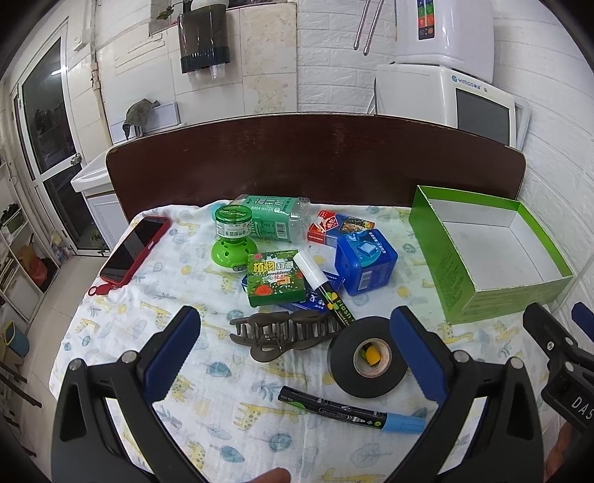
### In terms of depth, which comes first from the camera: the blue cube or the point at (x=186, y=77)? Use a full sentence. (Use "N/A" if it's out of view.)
Of the two, the blue cube and the point at (x=186, y=77), the one nearest the camera is the blue cube.

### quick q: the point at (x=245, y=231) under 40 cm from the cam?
yes

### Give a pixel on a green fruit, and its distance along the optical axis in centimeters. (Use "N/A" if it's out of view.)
N/A

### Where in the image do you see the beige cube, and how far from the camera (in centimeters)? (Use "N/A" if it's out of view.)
N/A

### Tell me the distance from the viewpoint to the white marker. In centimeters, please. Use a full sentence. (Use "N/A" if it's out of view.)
In this image, the depth of the white marker is roughly 21.7 cm.

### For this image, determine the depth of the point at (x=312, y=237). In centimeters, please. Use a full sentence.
Seen from the camera, the point at (x=312, y=237) lies at a depth of 33.0 cm.

